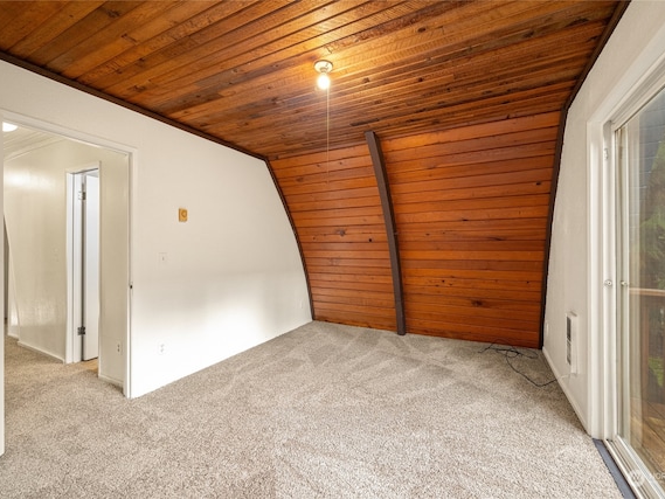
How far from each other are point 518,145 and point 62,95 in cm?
351

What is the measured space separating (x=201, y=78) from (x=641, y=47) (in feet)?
7.68

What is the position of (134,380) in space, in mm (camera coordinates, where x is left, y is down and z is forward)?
(1553, 1033, 2430)

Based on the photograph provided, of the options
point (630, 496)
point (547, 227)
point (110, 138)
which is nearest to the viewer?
point (630, 496)

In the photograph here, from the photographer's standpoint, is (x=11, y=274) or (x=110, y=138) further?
(x=11, y=274)

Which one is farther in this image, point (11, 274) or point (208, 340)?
point (11, 274)

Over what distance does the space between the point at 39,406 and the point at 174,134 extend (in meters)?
2.37

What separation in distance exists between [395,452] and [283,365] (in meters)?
1.62

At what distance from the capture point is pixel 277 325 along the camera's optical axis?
408 centimetres

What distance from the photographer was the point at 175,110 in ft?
8.40

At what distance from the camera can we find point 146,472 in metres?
1.64

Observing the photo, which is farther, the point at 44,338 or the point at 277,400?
the point at 44,338

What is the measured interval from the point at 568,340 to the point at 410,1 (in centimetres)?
241

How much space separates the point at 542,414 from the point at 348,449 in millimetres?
1399

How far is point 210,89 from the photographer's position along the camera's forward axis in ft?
7.24

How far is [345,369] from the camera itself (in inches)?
118

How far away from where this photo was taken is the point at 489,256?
3272mm

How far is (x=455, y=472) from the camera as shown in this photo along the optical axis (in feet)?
5.15

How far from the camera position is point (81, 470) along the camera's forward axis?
166cm

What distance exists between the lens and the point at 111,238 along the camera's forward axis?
2848 millimetres

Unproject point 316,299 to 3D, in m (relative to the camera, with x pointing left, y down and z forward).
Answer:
(0.25, 0.78, 4.73)

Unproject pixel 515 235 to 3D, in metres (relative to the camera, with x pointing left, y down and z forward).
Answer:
(-1.89, -0.14, 3.06)

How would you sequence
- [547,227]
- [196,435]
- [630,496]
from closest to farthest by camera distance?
[630,496] < [196,435] < [547,227]
